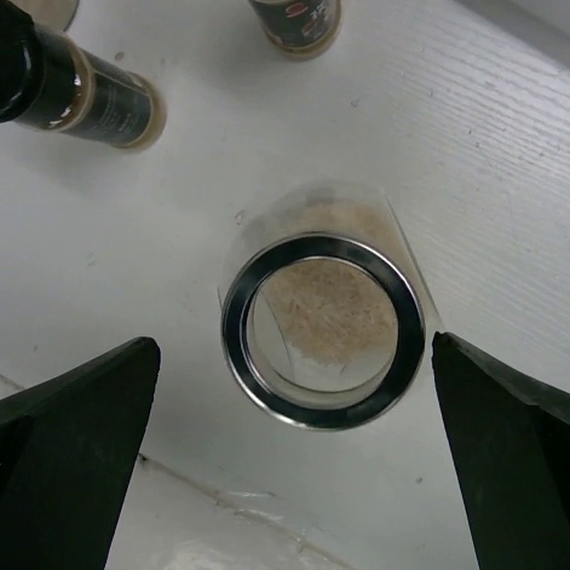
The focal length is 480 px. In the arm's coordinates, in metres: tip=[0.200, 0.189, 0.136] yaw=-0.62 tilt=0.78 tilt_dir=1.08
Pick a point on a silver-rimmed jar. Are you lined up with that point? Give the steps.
Silver-rimmed jar: at (323, 314)
Going straight down, the gripper lands at: (327, 299)
Error right in the image: about -0.003 m
Error up in the image: about -0.008 m
Image right, in the arm's axes = (cos(yaw), sin(yaw)) = (cos(-0.62), sin(-0.62)) = (0.814, -0.581)
Image up, in the arm's axes = (-sin(yaw), cos(yaw)) = (0.581, 0.814)
Move = error right * image right + error up * image up = -0.003 * (0.814, -0.581) + (-0.008) * (0.581, 0.814) = (-0.007, -0.005) m
Goal = tip + move = (0.200, 0.189) + (-0.007, -0.005) = (0.193, 0.184) m
Distance to move = sqrt((-0.007)^2 + (-0.005)^2) = 0.009 m
Lined up (within 0.02 m)? 0.009 < 0.02, so yes
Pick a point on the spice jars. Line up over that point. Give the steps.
Spice jars: at (80, 97)
Going straight down, the gripper lands at: (327, 299)
Error right in the image: about -0.091 m
Error up in the image: about 0.090 m
Image right, in the arm's axes = (cos(yaw), sin(yaw)) = (cos(-0.62), sin(-0.62)) = (0.814, -0.581)
Image up, in the arm's axes = (-sin(yaw), cos(yaw)) = (0.581, 0.814)
Move = error right * image right + error up * image up = -0.091 * (0.814, -0.581) + 0.090 * (0.581, 0.814) = (-0.022, 0.126) m
Goal = tip + move = (0.200, 0.189) + (-0.022, 0.126) = (0.178, 0.315) m
Distance to move = sqrt((-0.022)^2 + 0.126^2) = 0.128 m
Lined up already (within 0.02 m)? 0.128 >= 0.02, so no
